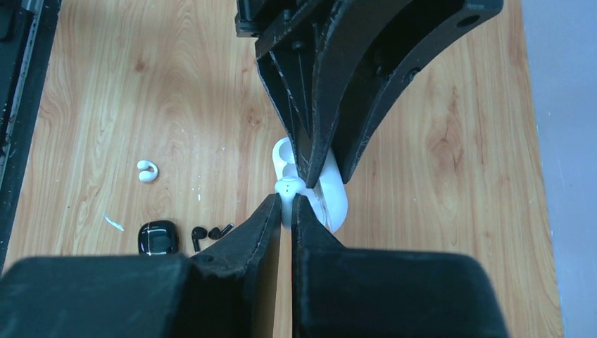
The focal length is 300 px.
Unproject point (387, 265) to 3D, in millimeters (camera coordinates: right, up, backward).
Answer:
(10, -11, -33)

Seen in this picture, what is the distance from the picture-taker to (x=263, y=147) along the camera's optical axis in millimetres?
406

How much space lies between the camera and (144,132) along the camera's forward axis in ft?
1.290

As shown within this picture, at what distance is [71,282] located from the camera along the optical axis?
0.033 m

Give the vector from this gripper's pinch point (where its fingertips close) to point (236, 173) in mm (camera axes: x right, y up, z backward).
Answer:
(-72, 10, -247)

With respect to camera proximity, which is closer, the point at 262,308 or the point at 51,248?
the point at 262,308

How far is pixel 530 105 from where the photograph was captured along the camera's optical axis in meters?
0.467

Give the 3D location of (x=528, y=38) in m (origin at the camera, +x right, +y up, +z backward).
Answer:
(0.379, 0.210, -0.486)

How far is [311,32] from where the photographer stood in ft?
0.407

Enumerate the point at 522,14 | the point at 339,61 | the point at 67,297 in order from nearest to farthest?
1. the point at 67,297
2. the point at 339,61
3. the point at 522,14

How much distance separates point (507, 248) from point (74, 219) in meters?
0.569

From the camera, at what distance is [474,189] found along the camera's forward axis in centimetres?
42.9

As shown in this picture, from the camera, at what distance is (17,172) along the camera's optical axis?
370 mm

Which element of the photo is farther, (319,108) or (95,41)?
(95,41)

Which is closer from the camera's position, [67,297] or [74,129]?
[67,297]

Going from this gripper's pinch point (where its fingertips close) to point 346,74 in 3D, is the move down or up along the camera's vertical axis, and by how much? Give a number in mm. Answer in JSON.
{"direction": "up", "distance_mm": 55}

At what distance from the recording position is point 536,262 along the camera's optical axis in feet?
1.371

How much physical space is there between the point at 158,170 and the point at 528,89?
0.565 m

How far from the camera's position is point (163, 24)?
42.5 centimetres

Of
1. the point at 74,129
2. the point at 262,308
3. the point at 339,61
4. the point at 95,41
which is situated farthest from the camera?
the point at 95,41

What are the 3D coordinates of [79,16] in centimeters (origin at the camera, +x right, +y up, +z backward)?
(-29.8, 20.9, -41.4)

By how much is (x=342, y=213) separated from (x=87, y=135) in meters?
0.368

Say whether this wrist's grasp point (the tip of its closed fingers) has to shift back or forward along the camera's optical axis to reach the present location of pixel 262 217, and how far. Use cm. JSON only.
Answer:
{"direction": "back", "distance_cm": 4.0}

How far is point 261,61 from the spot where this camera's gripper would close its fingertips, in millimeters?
77

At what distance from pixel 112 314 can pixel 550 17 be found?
62.9 cm

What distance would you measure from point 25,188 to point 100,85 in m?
0.155

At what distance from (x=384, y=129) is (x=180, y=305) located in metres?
0.429
